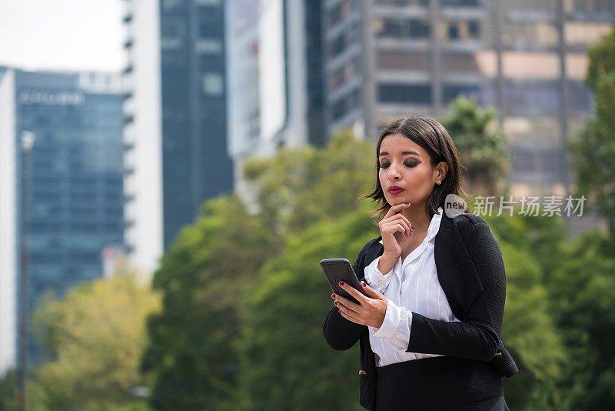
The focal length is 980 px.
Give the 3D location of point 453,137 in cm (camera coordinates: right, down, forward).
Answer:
(469, -218, 3138)

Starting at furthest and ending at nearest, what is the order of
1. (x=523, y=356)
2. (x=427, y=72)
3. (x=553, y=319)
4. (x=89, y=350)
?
(x=427, y=72), (x=89, y=350), (x=553, y=319), (x=523, y=356)

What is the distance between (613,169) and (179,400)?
2307cm

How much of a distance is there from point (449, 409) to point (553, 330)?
72.3 feet

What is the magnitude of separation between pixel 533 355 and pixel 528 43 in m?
51.0

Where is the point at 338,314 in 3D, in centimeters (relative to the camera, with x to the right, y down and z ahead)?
(10, 34, 306)

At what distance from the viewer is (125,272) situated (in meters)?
72.2

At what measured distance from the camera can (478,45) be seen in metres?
68.9

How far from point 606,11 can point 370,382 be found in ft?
243

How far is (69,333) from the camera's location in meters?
66.6

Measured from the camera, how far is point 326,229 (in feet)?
100

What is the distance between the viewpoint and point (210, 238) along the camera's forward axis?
43.1 meters

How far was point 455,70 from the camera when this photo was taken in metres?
68.8

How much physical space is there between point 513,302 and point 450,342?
2041cm

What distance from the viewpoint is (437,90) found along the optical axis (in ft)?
224

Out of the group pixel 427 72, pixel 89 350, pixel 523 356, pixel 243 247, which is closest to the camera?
pixel 523 356

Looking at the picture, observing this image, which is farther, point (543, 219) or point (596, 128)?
point (543, 219)

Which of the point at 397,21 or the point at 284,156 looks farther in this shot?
the point at 397,21

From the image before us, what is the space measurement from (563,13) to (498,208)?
6860 cm

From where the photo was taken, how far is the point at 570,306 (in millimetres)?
26531

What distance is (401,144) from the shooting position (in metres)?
3.01

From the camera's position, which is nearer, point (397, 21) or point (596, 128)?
point (596, 128)

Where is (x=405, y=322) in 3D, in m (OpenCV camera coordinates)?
(0.28, 0.33, 2.76)
